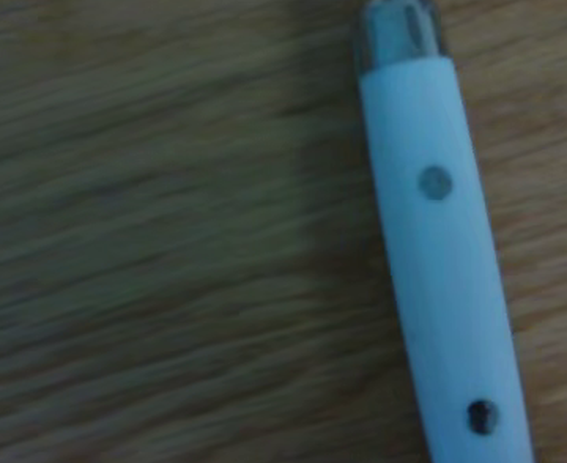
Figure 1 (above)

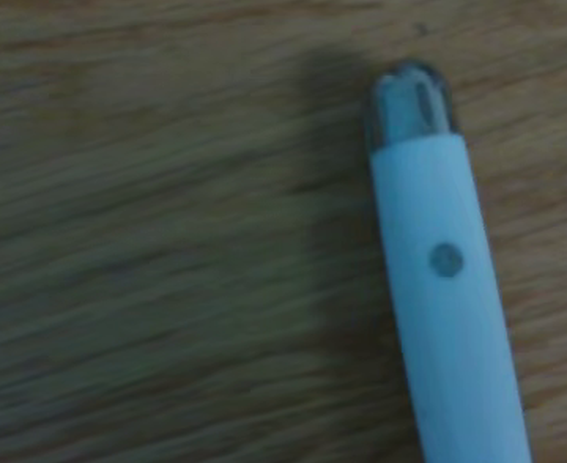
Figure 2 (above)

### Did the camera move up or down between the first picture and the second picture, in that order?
Up.

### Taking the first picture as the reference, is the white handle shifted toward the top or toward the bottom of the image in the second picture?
Toward the bottom.

